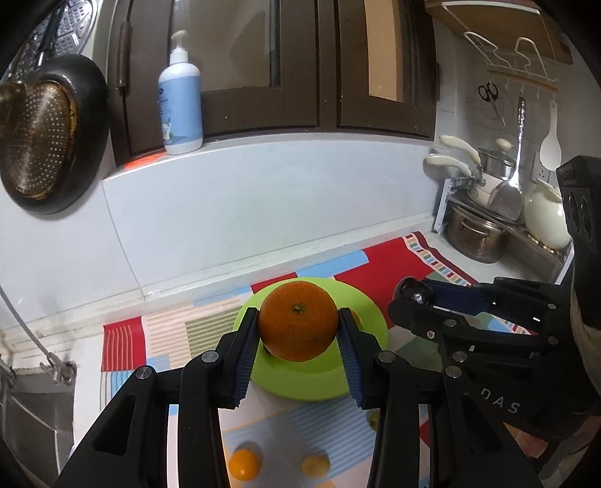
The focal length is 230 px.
Question: Is point 160,342 or point 242,274 the nearer one?
Answer: point 160,342

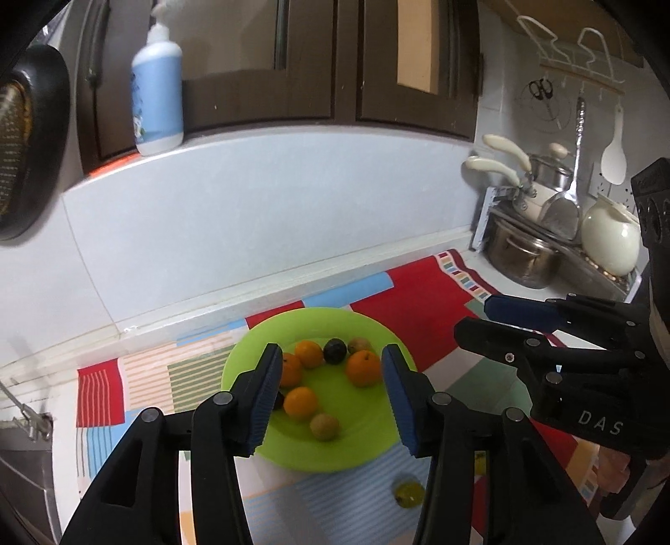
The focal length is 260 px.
Question: Is point 335,429 or point 220,221 the nearer one?
Answer: point 335,429

